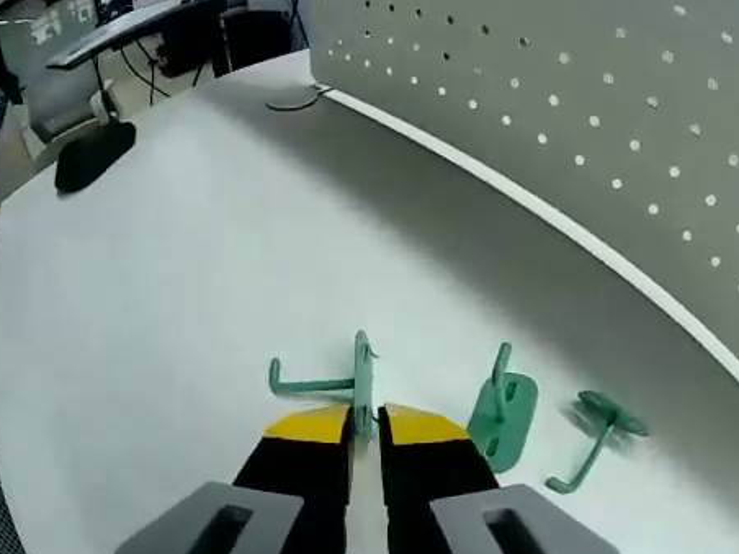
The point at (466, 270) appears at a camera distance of 179 millimetres.
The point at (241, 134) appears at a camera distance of 266 millimetres.
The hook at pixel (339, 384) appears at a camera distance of 136 millimetres.
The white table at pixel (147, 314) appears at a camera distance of 158 millimetres.
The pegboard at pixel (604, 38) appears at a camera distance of 107 millimetres.
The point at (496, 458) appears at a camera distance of 115 millimetres.
